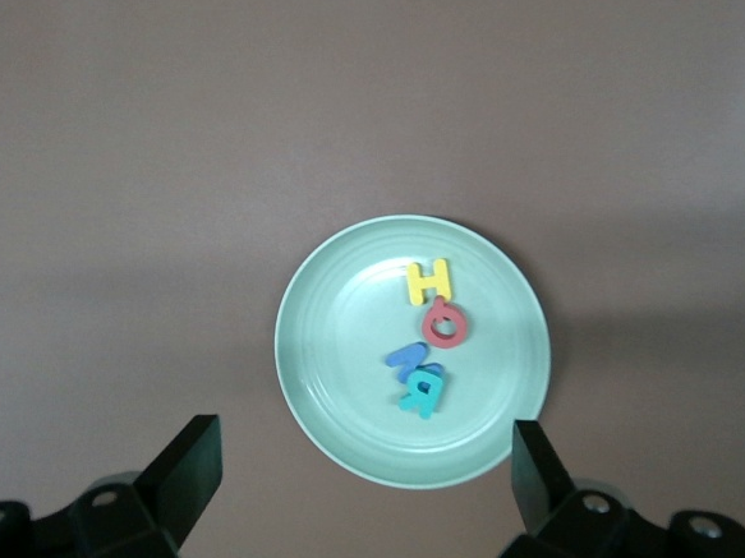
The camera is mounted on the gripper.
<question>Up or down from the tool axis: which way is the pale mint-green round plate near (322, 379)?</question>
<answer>Shift down.</answer>
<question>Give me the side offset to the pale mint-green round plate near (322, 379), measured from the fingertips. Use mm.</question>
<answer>Just about 49 mm to the left.</answer>
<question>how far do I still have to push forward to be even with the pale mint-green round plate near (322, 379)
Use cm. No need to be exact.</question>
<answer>About 22 cm, forward only.</answer>
